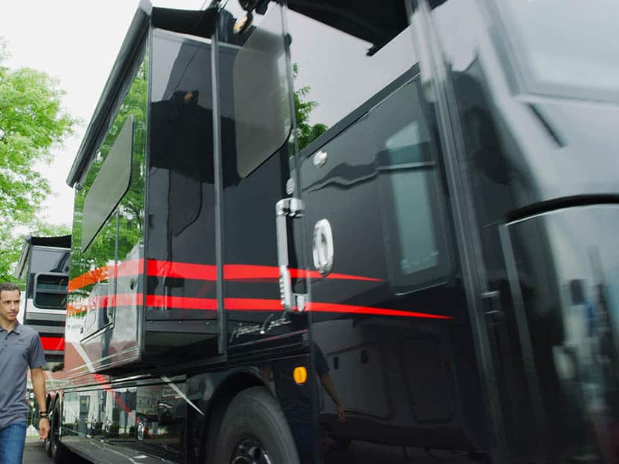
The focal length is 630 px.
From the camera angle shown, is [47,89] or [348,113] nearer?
[348,113]

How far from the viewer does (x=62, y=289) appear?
996 cm

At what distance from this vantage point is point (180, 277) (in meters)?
3.19

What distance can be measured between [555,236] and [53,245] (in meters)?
10.3

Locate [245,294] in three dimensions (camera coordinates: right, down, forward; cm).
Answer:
(-28, 28, 279)

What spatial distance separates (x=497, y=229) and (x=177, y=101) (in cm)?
235

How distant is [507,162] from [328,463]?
1220 millimetres

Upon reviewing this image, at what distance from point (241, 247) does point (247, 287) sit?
20 cm

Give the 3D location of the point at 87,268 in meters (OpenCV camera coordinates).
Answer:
(-1.83, 0.30, 5.16)

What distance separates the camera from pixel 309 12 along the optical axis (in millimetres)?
2497

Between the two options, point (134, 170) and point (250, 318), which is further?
point (134, 170)

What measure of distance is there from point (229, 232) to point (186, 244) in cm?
33

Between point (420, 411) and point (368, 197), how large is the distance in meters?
0.69

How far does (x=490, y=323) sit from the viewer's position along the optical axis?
1535 millimetres

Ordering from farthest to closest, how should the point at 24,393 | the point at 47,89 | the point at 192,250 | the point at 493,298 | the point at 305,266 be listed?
the point at 47,89 → the point at 24,393 → the point at 192,250 → the point at 305,266 → the point at 493,298

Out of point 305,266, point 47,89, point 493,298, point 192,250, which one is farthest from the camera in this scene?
point 47,89

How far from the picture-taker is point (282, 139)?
8.60ft

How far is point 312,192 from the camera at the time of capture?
2386 mm

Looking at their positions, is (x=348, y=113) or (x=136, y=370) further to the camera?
(x=136, y=370)

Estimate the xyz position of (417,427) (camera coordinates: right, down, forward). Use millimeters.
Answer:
(299, 543, 1764)

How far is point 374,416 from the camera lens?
6.38 ft

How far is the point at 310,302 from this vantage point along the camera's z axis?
91.9 inches

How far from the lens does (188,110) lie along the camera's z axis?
3.39m
